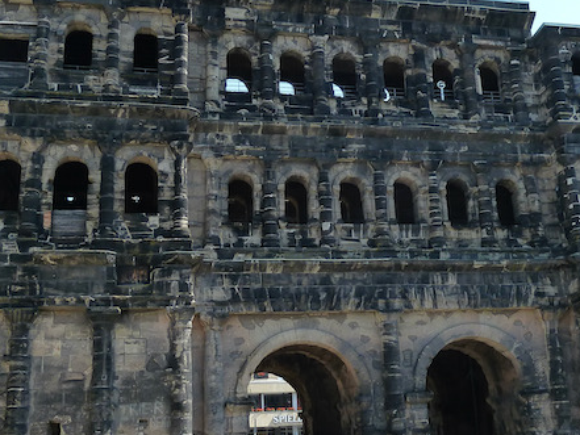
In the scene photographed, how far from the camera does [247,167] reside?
2471 cm

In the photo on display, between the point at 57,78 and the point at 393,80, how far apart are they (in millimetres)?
12219

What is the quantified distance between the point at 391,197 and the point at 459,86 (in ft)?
17.8

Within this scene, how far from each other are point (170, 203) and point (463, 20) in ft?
43.4

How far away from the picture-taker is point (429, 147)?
2581 cm

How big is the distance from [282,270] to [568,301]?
10146mm

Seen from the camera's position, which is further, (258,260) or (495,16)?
(495,16)

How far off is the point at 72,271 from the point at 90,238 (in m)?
1.12

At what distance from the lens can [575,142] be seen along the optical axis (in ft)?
86.7

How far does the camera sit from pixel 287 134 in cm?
2492

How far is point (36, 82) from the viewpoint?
2359 centimetres

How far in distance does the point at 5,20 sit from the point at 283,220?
36.1ft

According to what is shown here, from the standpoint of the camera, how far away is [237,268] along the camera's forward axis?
23.3 m

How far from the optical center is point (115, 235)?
895 inches

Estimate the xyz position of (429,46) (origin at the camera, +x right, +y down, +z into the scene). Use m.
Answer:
(5.21, -6.39, 27.22)

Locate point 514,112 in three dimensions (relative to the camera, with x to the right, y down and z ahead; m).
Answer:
(8.46, -3.96, 27.27)

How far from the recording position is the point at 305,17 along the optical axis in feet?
86.5

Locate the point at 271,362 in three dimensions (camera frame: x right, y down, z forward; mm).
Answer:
(-672, 5418, 27997)

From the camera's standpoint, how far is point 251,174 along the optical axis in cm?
2468

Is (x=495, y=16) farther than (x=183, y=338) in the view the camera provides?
Yes

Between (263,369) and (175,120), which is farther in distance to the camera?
(263,369)
